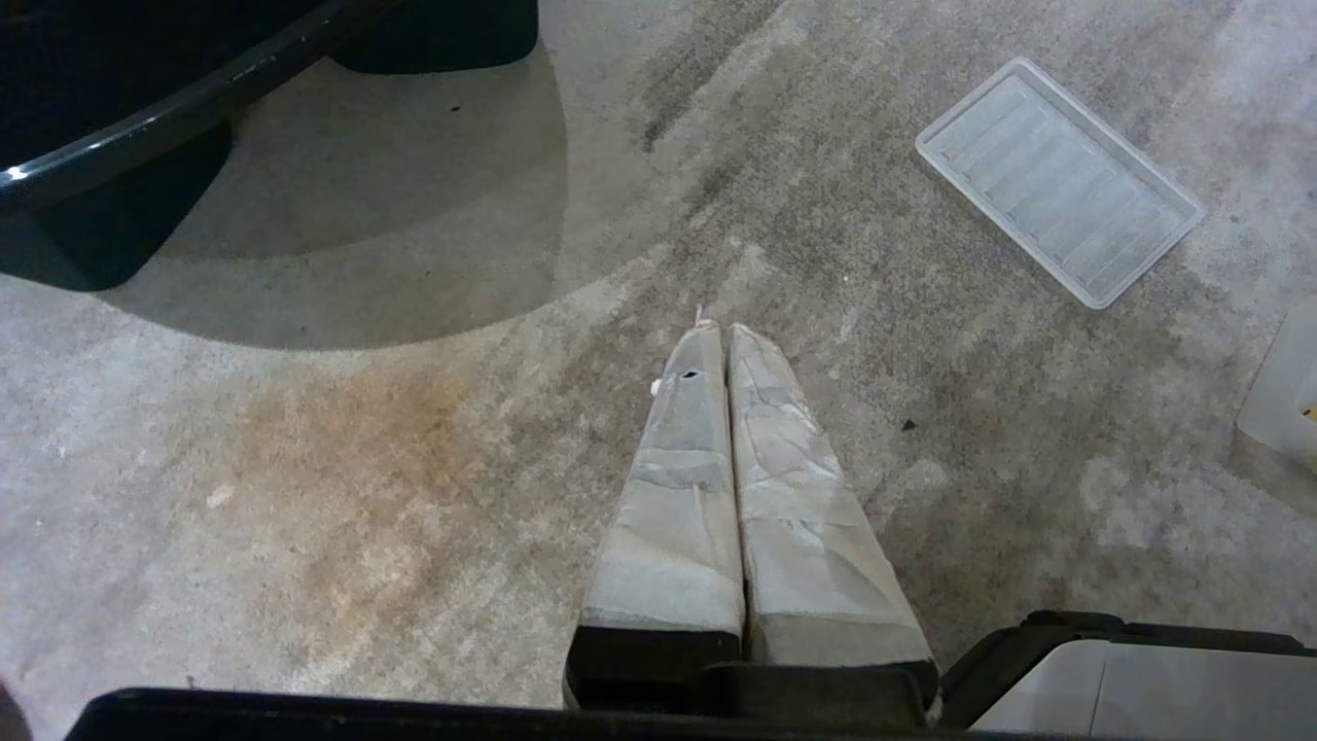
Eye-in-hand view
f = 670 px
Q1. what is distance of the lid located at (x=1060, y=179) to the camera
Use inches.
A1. 28.7

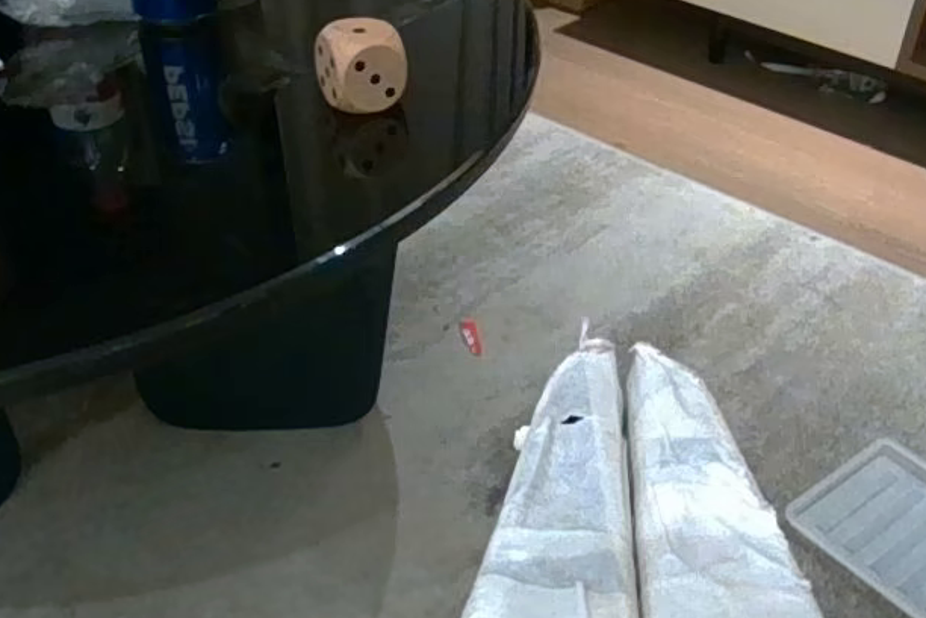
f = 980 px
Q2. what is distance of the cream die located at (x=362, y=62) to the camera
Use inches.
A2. 24.8

